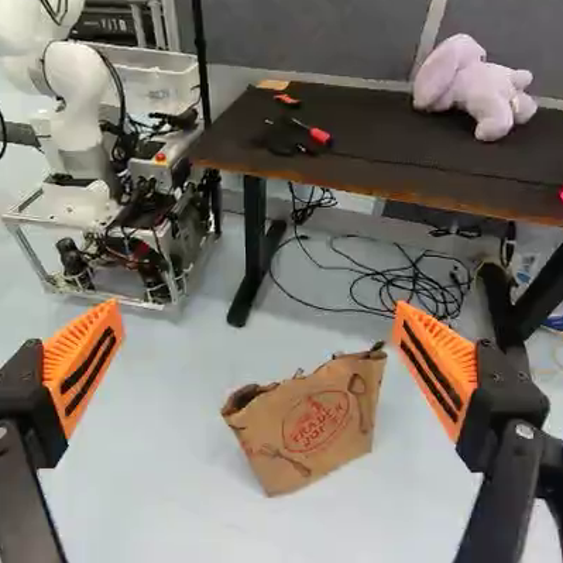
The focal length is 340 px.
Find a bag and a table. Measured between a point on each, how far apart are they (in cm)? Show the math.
Bag: at (309, 424), depth: about 76.8 cm
Table: at (357, 171), depth: about 72.0 cm
Offset in the image plane: about 57.5 cm
Depth offset = 76.8 - 72.0 = 4.8 cm
Distance = sqrt(offset in the image plane^2 + depth offset^2) = sqrt(57.5^2 + 4.8^2) = 57.7 cm
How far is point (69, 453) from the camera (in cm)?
88.0
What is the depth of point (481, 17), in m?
0.953
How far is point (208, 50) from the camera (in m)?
1.271
